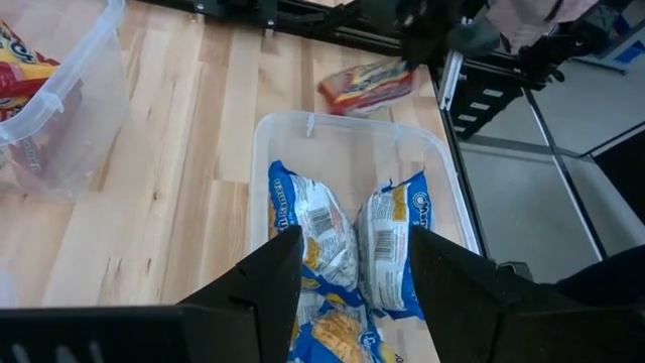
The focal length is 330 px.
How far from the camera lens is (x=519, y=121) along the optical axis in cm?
207.5

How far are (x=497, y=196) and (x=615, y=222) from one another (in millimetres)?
788

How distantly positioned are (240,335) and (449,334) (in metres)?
0.052

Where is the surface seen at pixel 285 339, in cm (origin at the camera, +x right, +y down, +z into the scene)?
(-1.0, 3.9, 8.2)

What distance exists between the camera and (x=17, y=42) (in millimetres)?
286

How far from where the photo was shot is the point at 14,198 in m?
0.327

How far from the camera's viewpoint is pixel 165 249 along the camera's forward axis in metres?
0.348

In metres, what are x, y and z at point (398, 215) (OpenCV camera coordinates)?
(0.074, 0.031, 0.329)

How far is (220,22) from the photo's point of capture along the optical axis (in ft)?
1.757

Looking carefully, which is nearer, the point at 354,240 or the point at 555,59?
the point at 354,240

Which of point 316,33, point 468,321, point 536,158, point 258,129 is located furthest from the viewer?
point 536,158

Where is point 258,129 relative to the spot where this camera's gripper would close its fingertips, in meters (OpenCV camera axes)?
(-0.067, -0.065, 0.168)

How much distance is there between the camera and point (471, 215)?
49.5 centimetres

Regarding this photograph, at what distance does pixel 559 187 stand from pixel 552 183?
1.86 inches

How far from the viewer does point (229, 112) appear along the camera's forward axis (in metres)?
0.457

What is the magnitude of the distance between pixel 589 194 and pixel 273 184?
2253mm

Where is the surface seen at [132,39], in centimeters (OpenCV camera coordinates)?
(-27.8, -20.8, 46.6)

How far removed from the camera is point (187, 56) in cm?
48.1

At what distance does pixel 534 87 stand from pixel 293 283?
31.60 inches

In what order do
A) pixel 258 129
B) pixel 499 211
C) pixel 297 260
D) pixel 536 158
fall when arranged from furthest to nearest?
1. pixel 536 158
2. pixel 499 211
3. pixel 258 129
4. pixel 297 260

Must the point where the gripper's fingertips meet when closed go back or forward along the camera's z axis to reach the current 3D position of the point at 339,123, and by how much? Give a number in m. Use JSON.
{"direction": "forward", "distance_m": 0.197}

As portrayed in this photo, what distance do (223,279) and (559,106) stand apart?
2.807 metres

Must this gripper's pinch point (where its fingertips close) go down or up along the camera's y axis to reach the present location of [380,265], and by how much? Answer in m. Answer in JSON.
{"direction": "down", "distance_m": 0.061}

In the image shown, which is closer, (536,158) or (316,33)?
(316,33)

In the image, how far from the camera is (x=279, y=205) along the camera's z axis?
1.030ft

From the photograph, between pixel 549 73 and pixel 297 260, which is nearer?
pixel 297 260

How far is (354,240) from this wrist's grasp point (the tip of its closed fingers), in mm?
242
